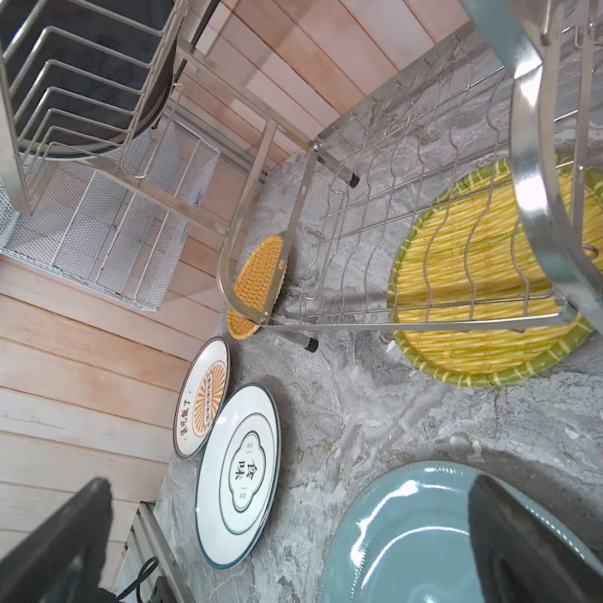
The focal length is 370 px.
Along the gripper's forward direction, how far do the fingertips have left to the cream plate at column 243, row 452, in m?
About 0.283 m.
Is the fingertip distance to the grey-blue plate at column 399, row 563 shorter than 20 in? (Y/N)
Y.
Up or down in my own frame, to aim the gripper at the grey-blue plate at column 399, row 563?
Down.
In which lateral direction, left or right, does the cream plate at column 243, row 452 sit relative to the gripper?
Left.
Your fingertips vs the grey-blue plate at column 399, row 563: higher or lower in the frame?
Higher.
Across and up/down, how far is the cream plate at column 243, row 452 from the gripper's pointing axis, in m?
Left: 0.056 m and down: 0.315 m.
